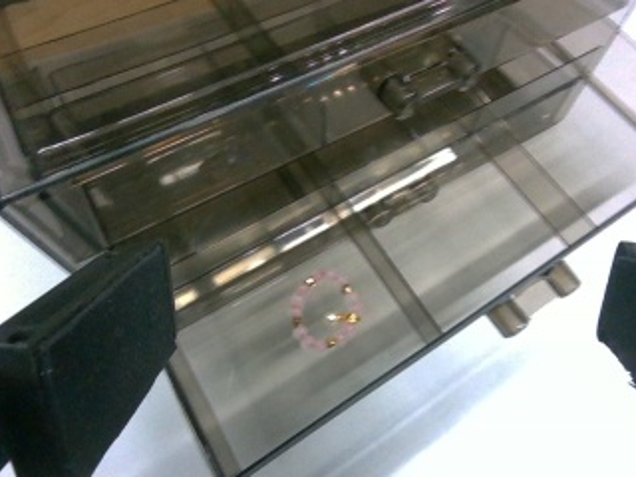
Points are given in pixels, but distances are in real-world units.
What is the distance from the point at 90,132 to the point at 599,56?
0.686 feet

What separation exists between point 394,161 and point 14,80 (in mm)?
127

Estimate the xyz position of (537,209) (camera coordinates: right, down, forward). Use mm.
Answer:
(111, -15, 210)

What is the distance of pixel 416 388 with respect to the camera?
0.570 feet

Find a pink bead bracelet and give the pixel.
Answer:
[324,315]

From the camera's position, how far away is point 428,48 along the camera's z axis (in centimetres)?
12.7

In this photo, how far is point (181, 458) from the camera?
6.51 inches

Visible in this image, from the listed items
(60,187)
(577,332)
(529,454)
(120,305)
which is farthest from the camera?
(577,332)

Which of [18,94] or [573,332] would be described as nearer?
[18,94]

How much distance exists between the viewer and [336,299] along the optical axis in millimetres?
191

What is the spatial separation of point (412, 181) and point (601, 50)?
105mm

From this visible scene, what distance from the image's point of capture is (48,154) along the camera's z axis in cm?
10.2

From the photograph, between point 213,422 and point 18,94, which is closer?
point 18,94

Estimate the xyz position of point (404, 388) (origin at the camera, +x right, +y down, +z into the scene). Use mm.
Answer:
(35, 61, 174)

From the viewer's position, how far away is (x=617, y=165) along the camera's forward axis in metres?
0.222

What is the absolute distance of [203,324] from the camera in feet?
0.614

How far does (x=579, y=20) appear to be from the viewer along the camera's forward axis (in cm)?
16.2

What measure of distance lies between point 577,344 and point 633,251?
0.127 m
